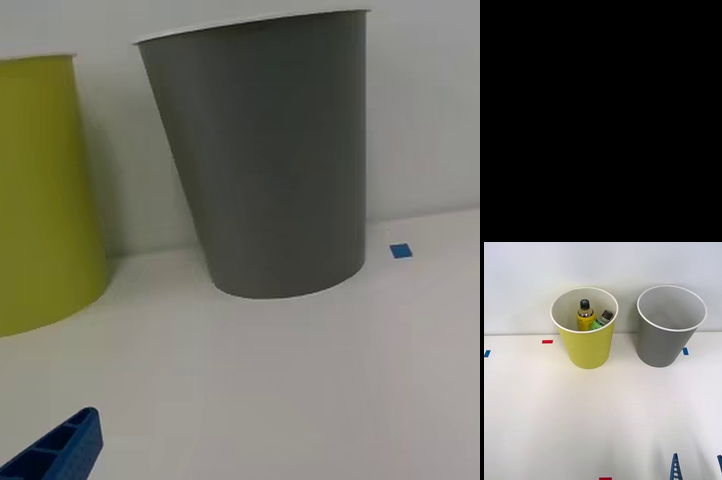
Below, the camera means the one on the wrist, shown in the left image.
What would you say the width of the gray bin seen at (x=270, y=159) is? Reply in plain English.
The gray bin seen at (x=270, y=159) has a width of 16.7 centimetres.
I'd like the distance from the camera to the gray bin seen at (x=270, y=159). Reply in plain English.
In this image, the depth of the gray bin seen at (x=270, y=159) is roughly 42.4 centimetres.
